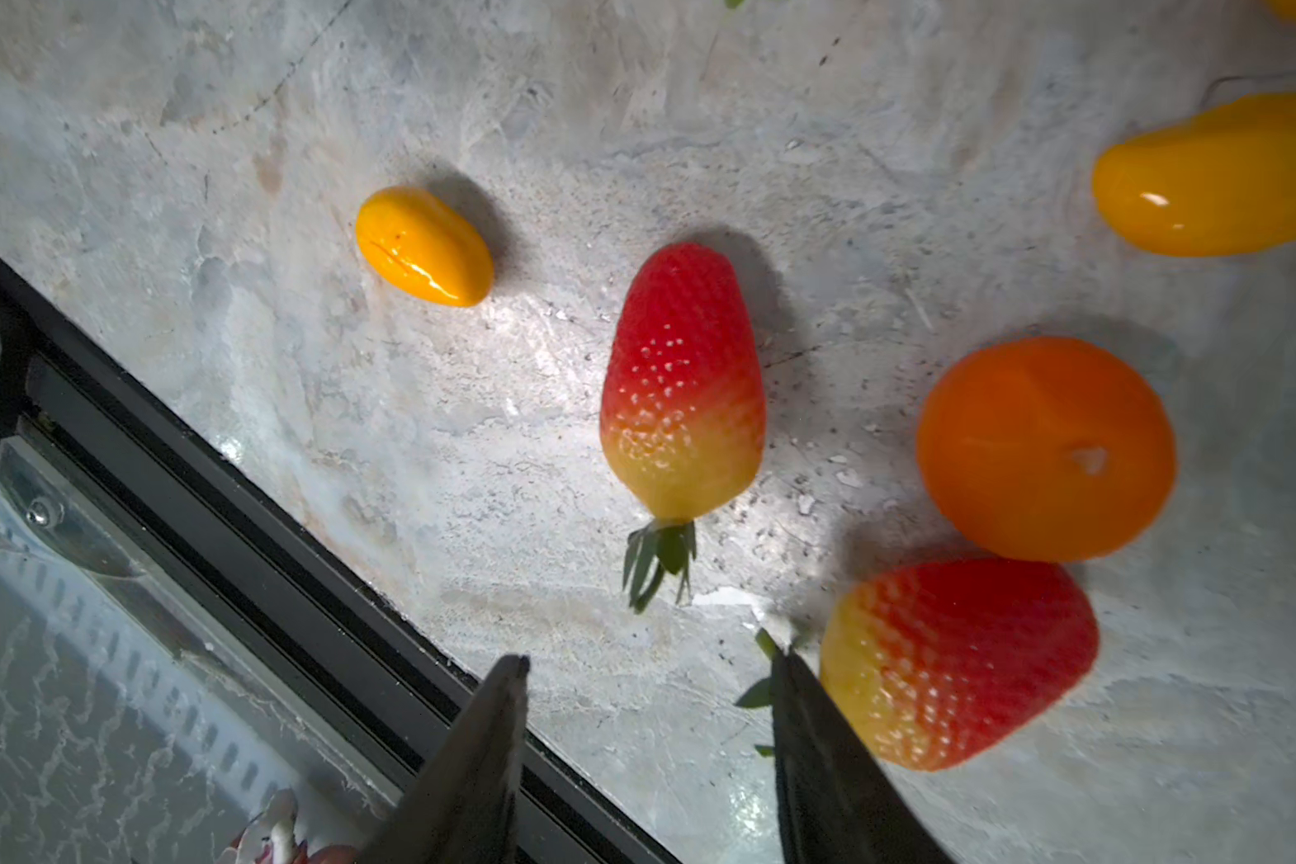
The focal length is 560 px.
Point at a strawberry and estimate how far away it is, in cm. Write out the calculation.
Location: (681, 394)
Edges: (601, 436), (765, 411)
Size in pixels = √((765 − 601)² + (436 − 411)²) = 166 px
Physical size ≈ 3.9 cm
Distance from the camera = focal length × physical size / size in pixels = 560 × 3.9 / 166 = 13.2 cm
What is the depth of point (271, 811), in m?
0.201
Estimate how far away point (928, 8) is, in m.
0.121
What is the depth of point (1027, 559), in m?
0.121
